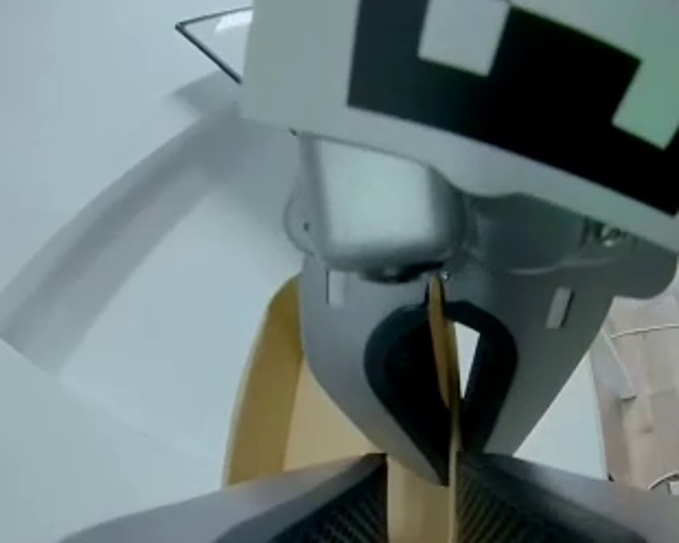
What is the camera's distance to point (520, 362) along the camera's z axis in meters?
0.105

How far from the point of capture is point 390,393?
12.3 cm

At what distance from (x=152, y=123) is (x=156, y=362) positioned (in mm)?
616

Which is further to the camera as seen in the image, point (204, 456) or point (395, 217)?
point (204, 456)

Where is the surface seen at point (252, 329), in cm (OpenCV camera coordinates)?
(-25.6, 16.7, 97.2)

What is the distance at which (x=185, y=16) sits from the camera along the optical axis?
41.87 inches

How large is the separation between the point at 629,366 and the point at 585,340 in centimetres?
115.2

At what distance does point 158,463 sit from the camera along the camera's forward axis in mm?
537

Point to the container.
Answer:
(270, 412)

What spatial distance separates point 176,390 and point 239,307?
29.2cm

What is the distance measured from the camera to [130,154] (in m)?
0.773

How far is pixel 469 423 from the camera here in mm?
122

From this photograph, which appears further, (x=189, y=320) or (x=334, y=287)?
(x=189, y=320)

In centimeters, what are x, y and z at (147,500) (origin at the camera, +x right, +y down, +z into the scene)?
(-36.0, 39.1, 49.5)

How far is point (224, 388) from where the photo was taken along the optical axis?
85.0 centimetres

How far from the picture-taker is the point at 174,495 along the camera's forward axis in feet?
1.716

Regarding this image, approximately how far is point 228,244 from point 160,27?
2.614 feet

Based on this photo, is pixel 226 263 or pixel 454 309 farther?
pixel 226 263
